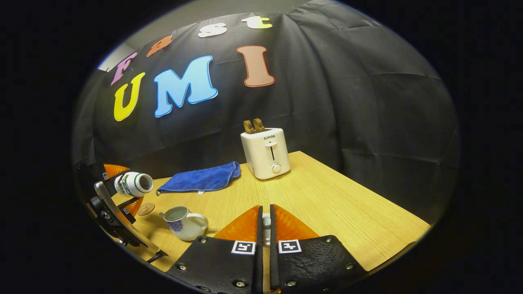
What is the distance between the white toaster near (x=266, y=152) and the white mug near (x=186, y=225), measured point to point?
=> Best guess: 0.309 m.
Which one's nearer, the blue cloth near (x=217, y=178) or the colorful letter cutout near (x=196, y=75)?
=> The blue cloth, it seems.
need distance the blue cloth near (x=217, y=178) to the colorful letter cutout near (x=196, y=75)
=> Straight line: 0.588 m.
